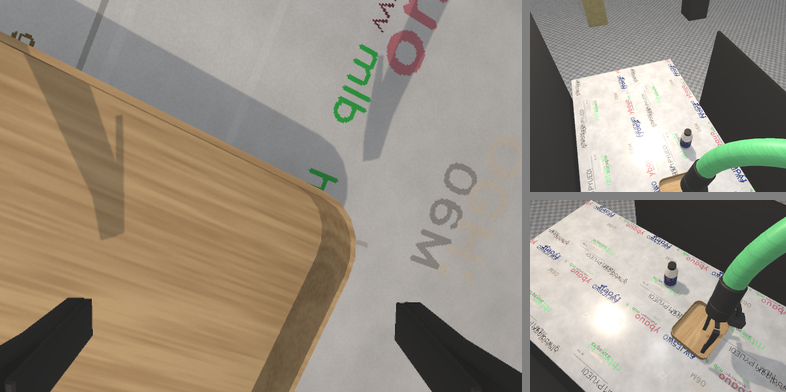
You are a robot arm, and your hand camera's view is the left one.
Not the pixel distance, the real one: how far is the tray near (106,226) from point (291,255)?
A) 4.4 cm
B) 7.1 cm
B) 7.1 cm

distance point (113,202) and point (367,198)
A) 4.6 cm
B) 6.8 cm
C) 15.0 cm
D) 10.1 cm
D) 10.1 cm

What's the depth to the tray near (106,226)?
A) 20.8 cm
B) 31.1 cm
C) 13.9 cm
C) 13.9 cm

